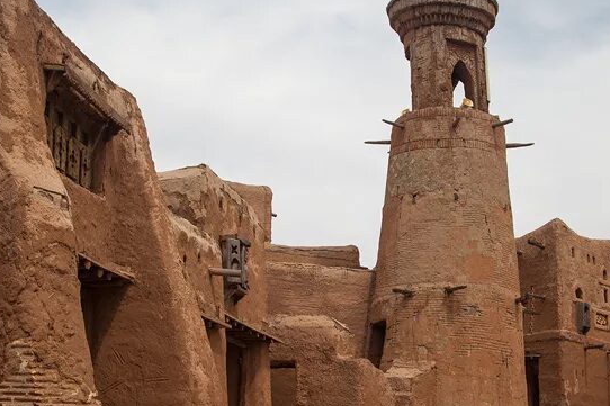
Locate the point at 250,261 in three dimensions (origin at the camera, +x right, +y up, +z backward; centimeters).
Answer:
(-96, -103, -1978)

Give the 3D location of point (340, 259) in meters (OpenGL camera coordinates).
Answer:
(0.93, -1.47, -29.32)

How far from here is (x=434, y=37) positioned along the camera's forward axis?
26.5 meters

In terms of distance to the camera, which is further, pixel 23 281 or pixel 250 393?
pixel 250 393

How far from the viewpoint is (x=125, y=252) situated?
44.8 ft

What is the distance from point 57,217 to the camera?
34.7 feet

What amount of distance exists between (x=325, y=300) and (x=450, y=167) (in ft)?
13.8

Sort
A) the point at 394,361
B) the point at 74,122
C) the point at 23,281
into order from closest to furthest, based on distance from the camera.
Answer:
the point at 23,281 < the point at 74,122 < the point at 394,361

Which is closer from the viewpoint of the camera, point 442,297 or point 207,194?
point 207,194

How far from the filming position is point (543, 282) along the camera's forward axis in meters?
33.6

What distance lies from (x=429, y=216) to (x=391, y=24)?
5.62 meters

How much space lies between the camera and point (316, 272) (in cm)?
2615

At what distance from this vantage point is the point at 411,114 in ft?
83.8

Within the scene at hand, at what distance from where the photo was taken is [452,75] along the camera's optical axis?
2746 centimetres

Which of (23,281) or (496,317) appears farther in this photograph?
(496,317)

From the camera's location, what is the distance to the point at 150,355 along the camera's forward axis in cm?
1332

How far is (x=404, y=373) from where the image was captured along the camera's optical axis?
22.2 m

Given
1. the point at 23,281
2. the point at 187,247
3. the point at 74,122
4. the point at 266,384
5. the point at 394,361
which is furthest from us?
the point at 394,361

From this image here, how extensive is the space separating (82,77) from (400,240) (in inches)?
492

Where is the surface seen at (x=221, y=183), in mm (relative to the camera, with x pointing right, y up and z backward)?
(-1390, 313, -18748)

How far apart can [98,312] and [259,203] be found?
14124mm

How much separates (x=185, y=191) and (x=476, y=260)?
8.63 meters

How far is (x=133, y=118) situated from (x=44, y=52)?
2.75 metres
